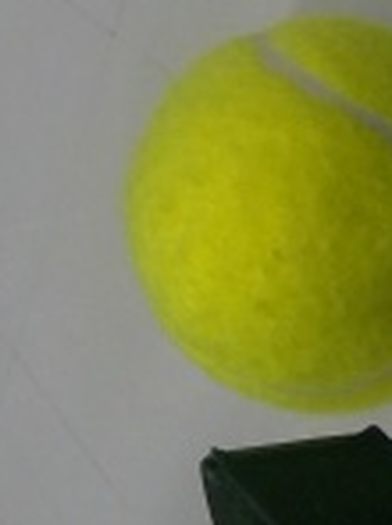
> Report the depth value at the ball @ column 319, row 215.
10.6 cm
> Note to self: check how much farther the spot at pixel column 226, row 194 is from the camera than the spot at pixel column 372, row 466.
2.2 cm
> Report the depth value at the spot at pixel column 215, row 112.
11.4 cm
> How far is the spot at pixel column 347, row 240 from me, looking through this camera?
10.6 cm
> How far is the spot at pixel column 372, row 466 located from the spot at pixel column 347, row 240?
3.0 cm
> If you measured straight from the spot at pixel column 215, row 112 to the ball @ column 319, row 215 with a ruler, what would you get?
2.2 cm
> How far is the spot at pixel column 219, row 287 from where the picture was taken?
11.4 cm
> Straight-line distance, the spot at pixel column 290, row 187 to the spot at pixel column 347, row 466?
3.7 cm
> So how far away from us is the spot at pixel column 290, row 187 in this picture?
10.6 cm
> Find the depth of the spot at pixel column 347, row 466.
8.8 cm
